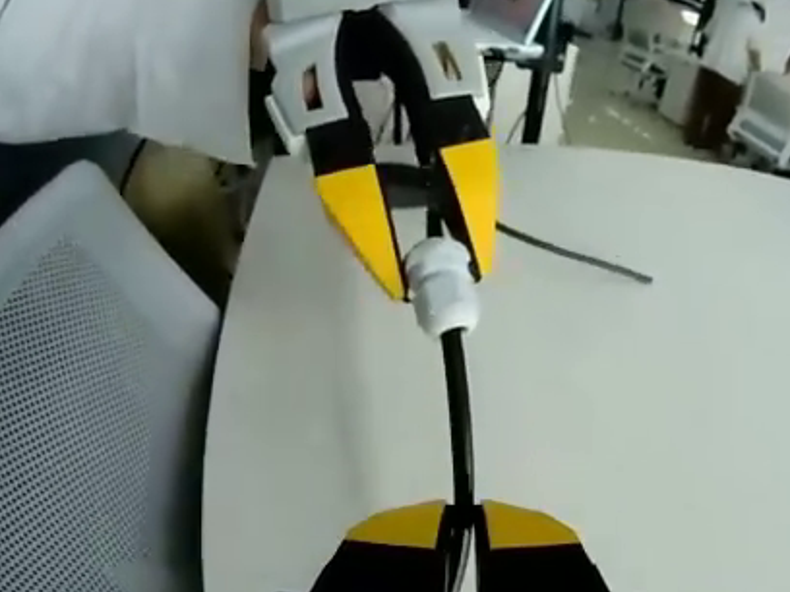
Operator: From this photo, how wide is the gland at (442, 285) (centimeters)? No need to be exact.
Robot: Roughly 2 cm.
